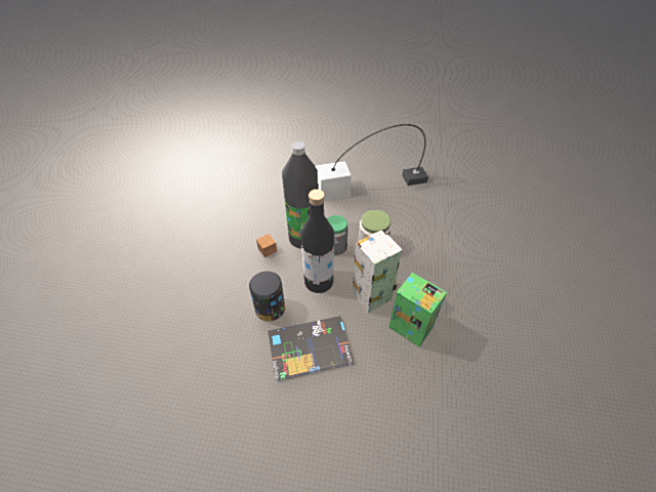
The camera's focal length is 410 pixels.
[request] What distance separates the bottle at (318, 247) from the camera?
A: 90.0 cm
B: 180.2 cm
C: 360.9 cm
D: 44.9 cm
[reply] A
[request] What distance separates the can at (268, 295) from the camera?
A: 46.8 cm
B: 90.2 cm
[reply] B
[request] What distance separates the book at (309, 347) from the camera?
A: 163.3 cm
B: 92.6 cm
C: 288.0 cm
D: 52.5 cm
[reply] B
